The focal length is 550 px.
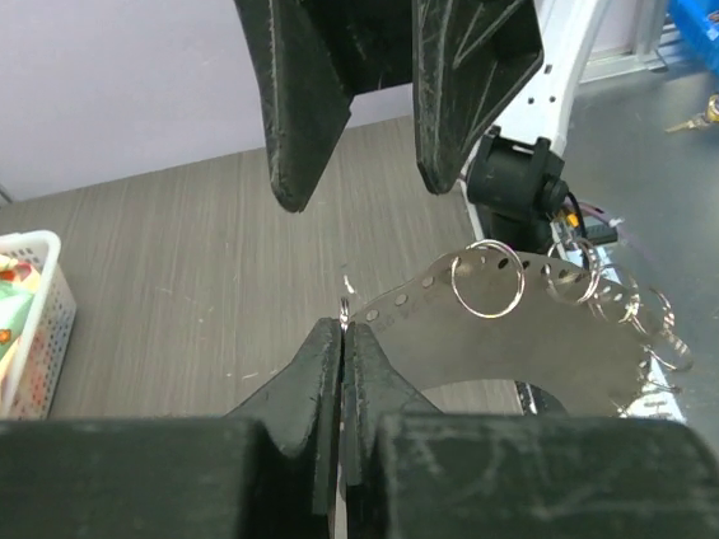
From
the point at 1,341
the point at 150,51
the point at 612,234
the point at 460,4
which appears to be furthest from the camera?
the point at 150,51

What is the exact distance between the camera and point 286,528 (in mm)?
59

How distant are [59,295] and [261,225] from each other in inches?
10.05

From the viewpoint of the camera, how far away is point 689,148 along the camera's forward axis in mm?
652

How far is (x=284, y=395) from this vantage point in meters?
0.091

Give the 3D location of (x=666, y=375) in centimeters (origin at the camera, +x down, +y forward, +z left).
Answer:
(9.6, 49.8, -27.6)

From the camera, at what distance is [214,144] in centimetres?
83.7

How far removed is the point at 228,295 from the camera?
0.661 meters

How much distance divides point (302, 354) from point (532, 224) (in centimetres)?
46.9

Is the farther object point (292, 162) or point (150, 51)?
point (150, 51)

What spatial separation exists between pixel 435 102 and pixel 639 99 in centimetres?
68.5

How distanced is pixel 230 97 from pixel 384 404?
76.4 cm

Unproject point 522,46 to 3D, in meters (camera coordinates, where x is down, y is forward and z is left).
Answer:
(-0.078, 0.192, -0.057)

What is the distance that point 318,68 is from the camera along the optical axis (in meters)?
0.203

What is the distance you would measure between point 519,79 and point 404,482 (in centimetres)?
18.4

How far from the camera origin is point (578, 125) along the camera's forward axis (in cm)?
71.5

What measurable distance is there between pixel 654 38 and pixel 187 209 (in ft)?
2.263

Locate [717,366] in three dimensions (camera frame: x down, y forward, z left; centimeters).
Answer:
(8.7, 49.4, -31.9)

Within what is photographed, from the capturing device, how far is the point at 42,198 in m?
0.862

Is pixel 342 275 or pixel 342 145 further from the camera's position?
pixel 342 145

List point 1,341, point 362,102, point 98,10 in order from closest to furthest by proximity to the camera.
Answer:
point 1,341, point 98,10, point 362,102

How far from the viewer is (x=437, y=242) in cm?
64.6

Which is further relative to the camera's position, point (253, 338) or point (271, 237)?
point (271, 237)
